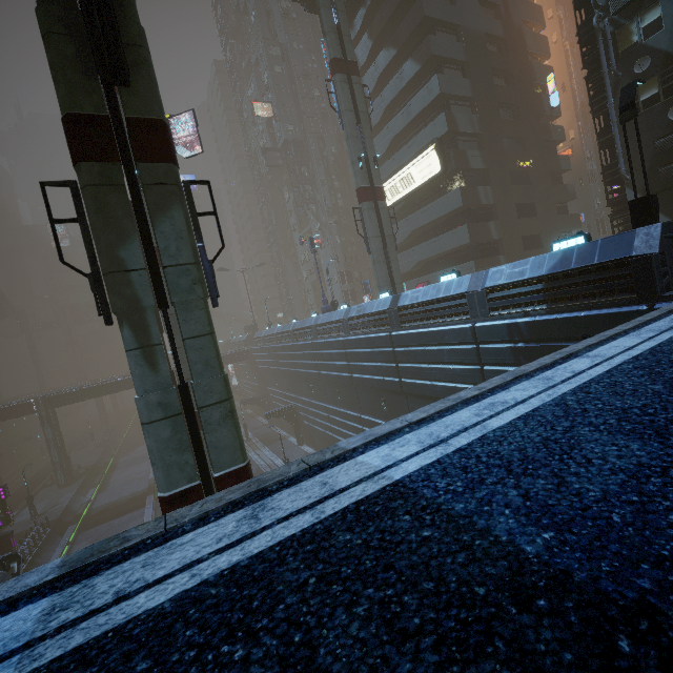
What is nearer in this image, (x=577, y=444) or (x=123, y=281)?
(x=577, y=444)

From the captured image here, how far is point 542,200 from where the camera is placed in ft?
106

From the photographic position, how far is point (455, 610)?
1.44 m

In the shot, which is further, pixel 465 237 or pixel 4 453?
pixel 4 453

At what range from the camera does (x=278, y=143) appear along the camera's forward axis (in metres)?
53.3

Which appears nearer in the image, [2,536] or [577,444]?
[577,444]

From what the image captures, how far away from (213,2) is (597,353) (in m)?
95.0

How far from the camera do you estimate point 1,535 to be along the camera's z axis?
88.9 ft

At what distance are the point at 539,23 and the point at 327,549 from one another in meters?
49.6

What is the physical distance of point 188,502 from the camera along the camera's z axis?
8.18 meters

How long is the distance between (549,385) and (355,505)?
2968 mm

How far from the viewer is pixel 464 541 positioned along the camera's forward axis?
1.83 metres

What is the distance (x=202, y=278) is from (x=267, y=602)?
8.21 meters

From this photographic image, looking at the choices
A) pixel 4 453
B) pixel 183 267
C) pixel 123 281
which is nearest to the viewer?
pixel 123 281

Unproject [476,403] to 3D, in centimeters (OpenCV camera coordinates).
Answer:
(169, 80, 405)

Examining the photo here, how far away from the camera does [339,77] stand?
23547mm

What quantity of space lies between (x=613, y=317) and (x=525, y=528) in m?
11.0

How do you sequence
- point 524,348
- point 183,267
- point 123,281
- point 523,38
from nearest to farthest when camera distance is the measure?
1. point 123,281
2. point 183,267
3. point 524,348
4. point 523,38

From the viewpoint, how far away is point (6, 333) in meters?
76.1

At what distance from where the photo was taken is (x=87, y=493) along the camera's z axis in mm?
39906

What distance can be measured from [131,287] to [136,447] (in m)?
63.8

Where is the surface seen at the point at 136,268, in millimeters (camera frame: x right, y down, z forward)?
(-4746, -1607, 7973)

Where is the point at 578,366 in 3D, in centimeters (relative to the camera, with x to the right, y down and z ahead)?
(325, 40, 451)
